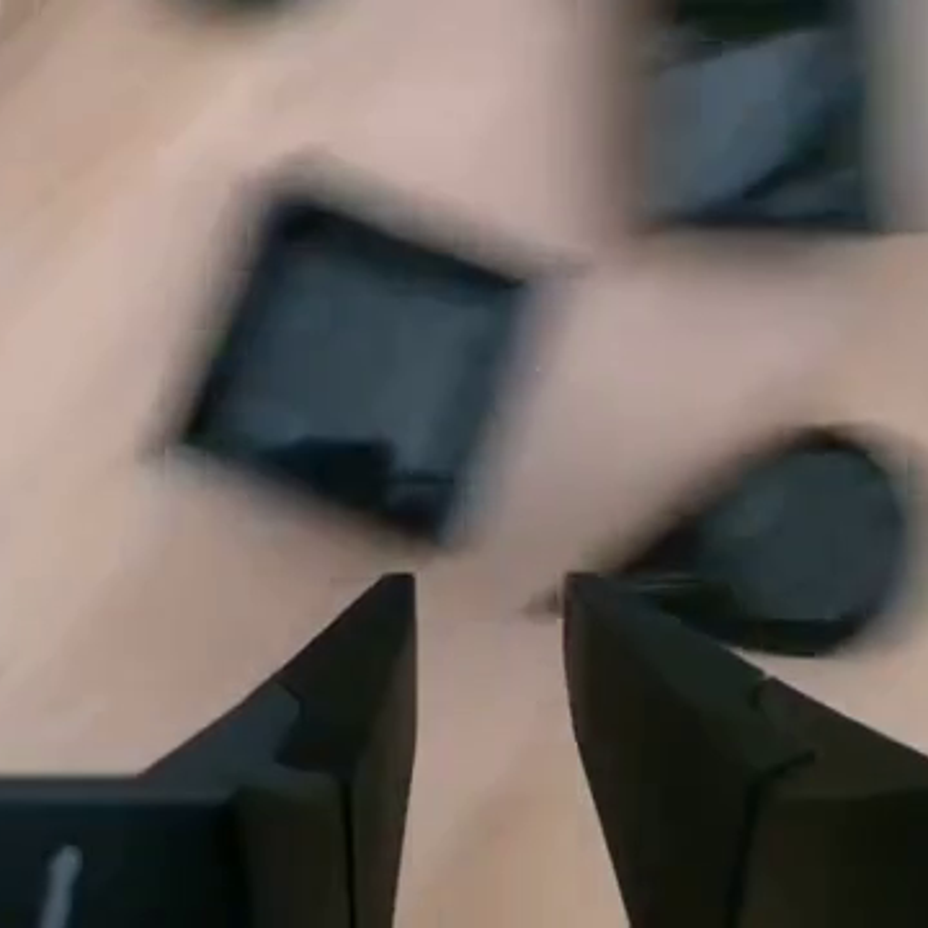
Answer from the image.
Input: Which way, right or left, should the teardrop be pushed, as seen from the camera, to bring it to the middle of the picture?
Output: Left
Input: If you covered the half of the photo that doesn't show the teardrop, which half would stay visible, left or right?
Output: Right
